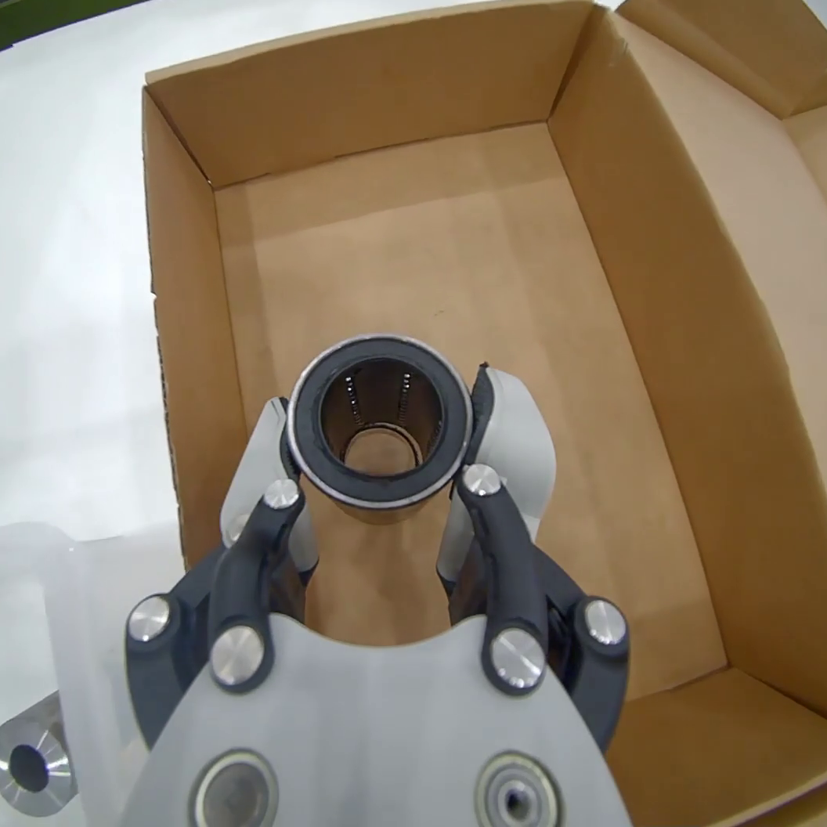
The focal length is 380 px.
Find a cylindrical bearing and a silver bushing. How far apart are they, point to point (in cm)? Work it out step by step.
Cylindrical bearing: pixel (382, 492), depth ~ 10.1 cm
Silver bushing: pixel (33, 762), depth ~ 11.7 cm
Offset across the image ~ 16.9 cm
Depth offset = 11.7 - 10.1 = 1.6 cm
Distance = sqrt(offset across the image**2 + depth offset**2) = sqrt(16.9**2 + 1.6**2) = 17.0 cm
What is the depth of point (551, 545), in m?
0.172
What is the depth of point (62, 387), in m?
0.197
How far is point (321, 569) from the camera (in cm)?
17.3
